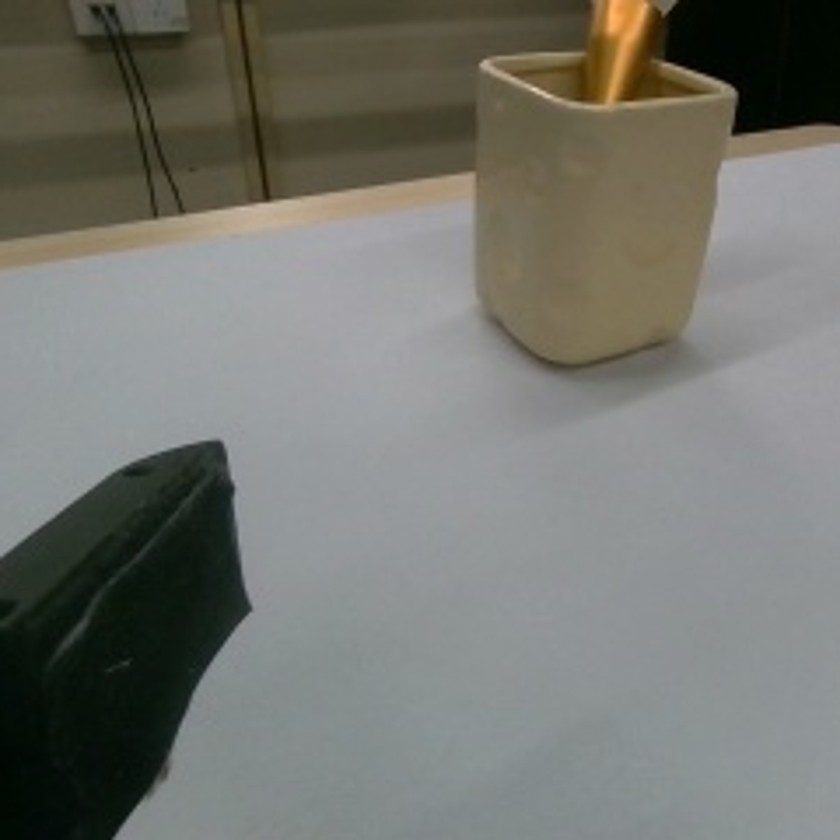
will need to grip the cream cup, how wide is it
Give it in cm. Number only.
9.7

